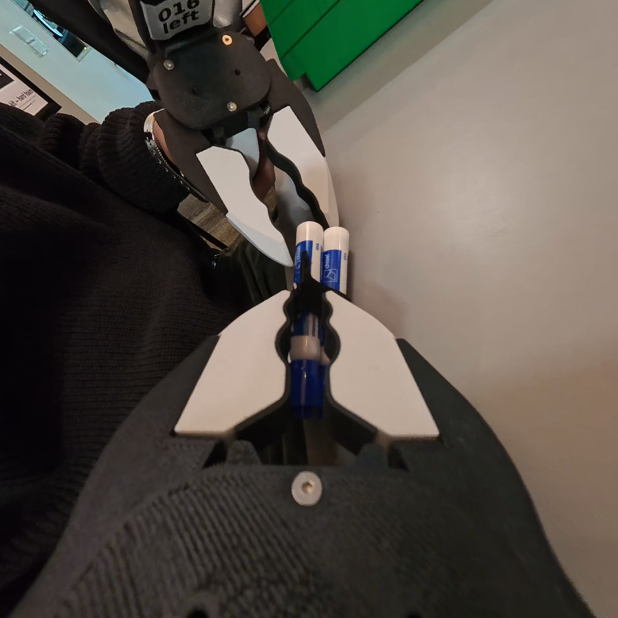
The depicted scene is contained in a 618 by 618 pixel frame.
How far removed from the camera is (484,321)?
0.13 metres

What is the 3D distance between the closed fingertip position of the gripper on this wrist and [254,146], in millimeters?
135

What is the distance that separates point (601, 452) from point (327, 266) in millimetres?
140

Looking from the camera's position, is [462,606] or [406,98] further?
[406,98]

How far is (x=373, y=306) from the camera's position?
0.16 metres

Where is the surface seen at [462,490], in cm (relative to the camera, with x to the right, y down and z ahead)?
(3.2, 3.8, 5.4)

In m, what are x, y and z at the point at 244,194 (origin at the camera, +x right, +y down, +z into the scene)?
(-0.043, -0.076, 0.172)

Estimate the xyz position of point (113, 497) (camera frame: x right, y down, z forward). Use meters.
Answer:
(-0.039, 0.038, 0.052)

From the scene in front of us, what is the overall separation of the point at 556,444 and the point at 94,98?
4.74 metres

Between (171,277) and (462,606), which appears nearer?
(462,606)

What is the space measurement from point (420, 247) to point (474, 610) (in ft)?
0.50

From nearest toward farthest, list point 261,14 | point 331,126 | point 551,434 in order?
point 551,434 < point 331,126 < point 261,14

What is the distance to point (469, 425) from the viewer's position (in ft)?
0.22

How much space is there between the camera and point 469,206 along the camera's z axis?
152 millimetres

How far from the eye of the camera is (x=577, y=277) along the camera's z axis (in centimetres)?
11.2

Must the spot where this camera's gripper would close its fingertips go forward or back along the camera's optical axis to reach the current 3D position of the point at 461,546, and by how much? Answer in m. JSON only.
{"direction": "back", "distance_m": 0.102}

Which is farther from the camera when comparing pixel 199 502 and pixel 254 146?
pixel 254 146

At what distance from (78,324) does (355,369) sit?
0.836ft

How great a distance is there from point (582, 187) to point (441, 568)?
0.556 ft

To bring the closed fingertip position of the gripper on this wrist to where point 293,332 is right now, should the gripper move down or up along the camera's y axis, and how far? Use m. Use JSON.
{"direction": "down", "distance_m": 0.020}

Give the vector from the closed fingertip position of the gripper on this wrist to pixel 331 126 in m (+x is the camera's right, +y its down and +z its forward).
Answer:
(0.023, -0.183, 0.123)

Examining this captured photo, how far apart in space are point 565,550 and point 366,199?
0.673ft

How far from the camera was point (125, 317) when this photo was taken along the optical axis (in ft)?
0.78

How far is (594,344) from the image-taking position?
102mm

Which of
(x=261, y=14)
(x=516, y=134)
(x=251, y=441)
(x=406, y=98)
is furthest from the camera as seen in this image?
(x=261, y=14)

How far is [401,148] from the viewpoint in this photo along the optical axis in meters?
0.20

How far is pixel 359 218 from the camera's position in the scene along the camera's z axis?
0.20 metres
